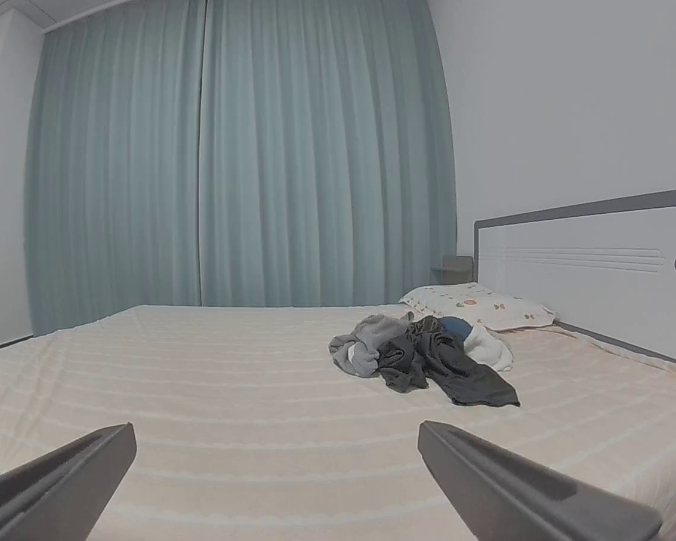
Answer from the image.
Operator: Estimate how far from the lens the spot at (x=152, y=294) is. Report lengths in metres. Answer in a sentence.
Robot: It's 1.84 m away.
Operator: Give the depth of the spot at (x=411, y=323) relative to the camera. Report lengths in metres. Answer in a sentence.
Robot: The depth is 0.89 m.
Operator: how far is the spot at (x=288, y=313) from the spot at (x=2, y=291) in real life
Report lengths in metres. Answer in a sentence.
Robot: It comes to 2.31 m.
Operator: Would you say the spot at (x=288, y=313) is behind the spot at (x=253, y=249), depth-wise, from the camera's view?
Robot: No.
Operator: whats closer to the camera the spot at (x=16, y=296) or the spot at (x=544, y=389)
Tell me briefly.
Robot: the spot at (x=544, y=389)
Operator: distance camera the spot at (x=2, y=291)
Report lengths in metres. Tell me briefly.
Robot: Looks like 1.49 m.
